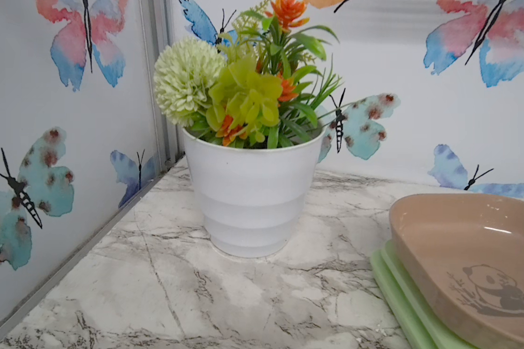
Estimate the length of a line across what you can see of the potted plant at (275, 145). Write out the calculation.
Physical size ≈ 14.8 cm
Edge pixels: (231, 31), (301, 211)
Apparent size = √((301 − 231)² + (211 − 31)²) = 193 px
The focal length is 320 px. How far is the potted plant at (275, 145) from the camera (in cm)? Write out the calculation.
Distance from the camera = focal length × physical size / apparent size = 320 × 14.8 / 193 = 24.5 cm
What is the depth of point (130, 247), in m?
0.324
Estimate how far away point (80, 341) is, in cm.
23.9
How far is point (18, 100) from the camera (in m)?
0.302
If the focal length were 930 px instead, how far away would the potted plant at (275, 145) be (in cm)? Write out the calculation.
Distance from the camera = focal length × physical size / apparent size = 930 × 14.8 / 193 = 71.3 cm
